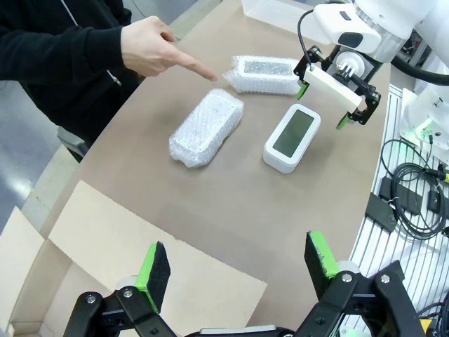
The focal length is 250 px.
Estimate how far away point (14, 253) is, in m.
0.334
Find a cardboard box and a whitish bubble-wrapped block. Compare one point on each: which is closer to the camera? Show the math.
Cardboard box: pixel (95, 247), depth: about 34.2 cm
Whitish bubble-wrapped block: pixel (197, 140), depth: about 47.1 cm
Comparison: 34.2 < 47.1
Closer to the camera: cardboard box
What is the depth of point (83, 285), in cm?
41.4
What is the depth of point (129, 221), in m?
0.356
